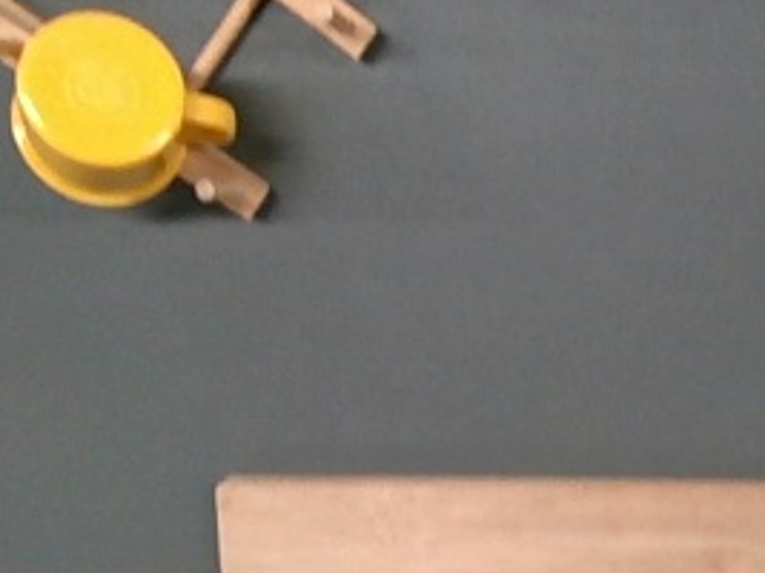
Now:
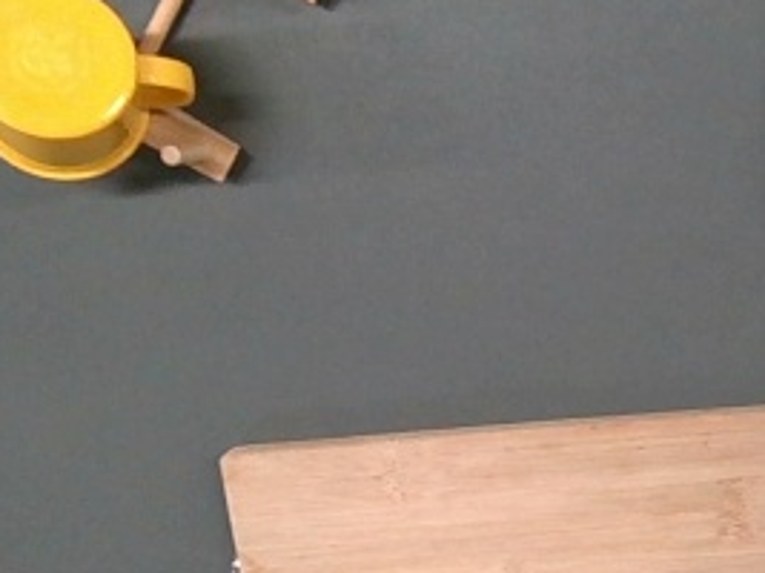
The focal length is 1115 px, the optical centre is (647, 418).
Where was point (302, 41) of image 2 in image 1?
[341, 92]
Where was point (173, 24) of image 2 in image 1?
[219, 65]
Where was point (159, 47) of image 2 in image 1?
[202, 85]
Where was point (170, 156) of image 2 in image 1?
[204, 190]
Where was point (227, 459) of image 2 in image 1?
[223, 488]
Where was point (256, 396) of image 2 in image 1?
[258, 429]
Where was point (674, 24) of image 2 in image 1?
[700, 110]
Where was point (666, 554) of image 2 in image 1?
out of view
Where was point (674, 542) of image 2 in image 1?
out of view
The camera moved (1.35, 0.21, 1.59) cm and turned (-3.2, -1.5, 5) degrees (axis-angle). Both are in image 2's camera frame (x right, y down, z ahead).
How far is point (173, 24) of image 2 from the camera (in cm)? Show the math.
Match in image 1: (219, 65)
Lens distortion: small
With the camera's turn undone = (219, 65) rotated by (3.2, 1.5, -5) degrees = (213, 37)
Shift in x = 213 - 173 = 40 px
Pixels from centre = 213 - 647 = -434 px
Depth = (focal length * move right - pixels from centre * move ahead) / shift = (1115 * 1.35 - (-434) * 1.59) / 40 = (1505.25 - (-690.06)) / 40 = 2195.31 / 40 = 54.9 cm
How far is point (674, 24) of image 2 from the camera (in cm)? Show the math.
Match in image 1: (700, 110)
Lens distortion: small
With the camera's turn undone = (700, 110) rotated by (3.2, 1.5, -5) degrees = (700, 37)
Shift in x = 700 - 674 = 26 px
Pixels from centre = 700 - 647 = 53 px
Depth = (focal length * move right - pixels from centre * move ahead) / shift = (1115 * 1.35 - 53 * 1.59) / 26 = (1505.25 - 84.27) / 26 = 1420.98 / 26 = 54.7 cm
